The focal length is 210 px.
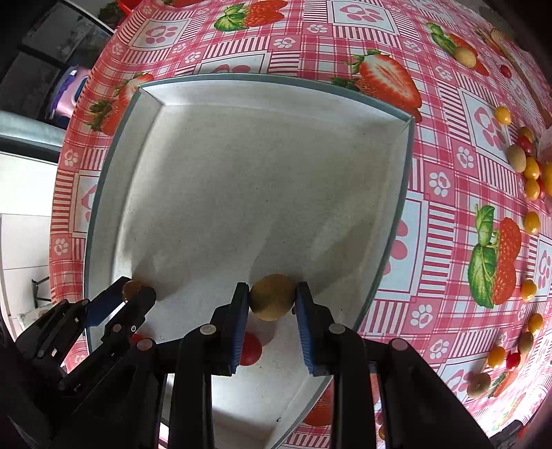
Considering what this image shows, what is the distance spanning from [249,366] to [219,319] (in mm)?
78

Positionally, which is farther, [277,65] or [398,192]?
[277,65]

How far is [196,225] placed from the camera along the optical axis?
144 millimetres

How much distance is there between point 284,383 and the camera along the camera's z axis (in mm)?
131

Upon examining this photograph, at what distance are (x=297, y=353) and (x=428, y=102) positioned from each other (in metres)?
0.219

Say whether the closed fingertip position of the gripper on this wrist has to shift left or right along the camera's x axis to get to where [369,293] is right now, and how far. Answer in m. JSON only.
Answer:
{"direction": "right", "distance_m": 0.047}

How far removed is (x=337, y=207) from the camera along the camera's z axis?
12.5 cm

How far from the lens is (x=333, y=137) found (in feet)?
0.409

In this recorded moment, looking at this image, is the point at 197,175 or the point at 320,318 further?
the point at 197,175

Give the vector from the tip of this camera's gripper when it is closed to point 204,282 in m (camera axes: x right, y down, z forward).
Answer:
(-0.048, -0.004, 0.013)

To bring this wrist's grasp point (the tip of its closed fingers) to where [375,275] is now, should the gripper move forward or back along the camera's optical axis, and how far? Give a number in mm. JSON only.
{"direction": "back", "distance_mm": 37}

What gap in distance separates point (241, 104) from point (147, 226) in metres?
0.121

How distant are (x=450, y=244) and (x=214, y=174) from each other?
0.576ft

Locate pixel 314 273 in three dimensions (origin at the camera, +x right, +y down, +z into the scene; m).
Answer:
(0.027, 0.023, 0.127)

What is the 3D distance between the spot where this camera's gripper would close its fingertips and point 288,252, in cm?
2.8

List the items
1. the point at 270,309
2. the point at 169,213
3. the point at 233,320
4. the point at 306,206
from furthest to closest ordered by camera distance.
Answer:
the point at 169,213 > the point at 306,206 > the point at 270,309 > the point at 233,320

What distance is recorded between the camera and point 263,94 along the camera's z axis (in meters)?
0.119

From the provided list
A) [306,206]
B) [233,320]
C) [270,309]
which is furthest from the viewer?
[306,206]

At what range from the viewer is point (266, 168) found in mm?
134

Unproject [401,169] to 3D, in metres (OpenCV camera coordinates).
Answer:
(0.067, -0.034, 0.090)

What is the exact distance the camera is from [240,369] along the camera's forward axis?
5.41 inches

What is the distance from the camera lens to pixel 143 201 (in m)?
0.156

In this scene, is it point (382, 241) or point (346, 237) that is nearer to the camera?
point (382, 241)

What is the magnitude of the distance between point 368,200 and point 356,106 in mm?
58

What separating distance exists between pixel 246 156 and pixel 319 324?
0.368ft

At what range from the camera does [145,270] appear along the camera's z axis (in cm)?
15.5

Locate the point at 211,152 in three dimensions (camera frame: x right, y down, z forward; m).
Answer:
(-0.043, -0.060, 0.143)
